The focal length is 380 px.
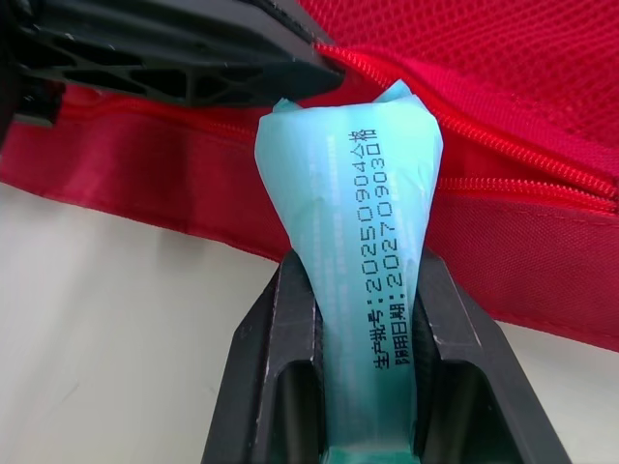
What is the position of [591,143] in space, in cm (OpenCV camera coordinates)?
(7.8, -2.4, 10.3)

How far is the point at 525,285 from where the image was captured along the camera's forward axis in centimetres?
9.6

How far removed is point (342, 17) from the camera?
11.8 centimetres

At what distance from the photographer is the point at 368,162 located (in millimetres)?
70

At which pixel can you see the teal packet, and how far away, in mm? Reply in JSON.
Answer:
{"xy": [349, 184], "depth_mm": 69}

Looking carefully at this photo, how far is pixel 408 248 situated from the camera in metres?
0.066

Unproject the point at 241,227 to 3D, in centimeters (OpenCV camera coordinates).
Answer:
(-2.3, -0.1, 12.5)

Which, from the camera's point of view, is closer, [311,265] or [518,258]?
[311,265]

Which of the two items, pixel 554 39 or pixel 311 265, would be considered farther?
pixel 554 39

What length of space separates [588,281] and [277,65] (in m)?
0.093

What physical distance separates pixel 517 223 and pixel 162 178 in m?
0.112

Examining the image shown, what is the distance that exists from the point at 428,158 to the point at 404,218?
0.017 meters

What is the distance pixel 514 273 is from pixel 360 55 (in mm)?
70

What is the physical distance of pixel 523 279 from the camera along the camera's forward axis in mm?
96

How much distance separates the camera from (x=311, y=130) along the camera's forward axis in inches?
3.00

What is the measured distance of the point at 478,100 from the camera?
107mm

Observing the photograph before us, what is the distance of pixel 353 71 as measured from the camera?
0.101 m
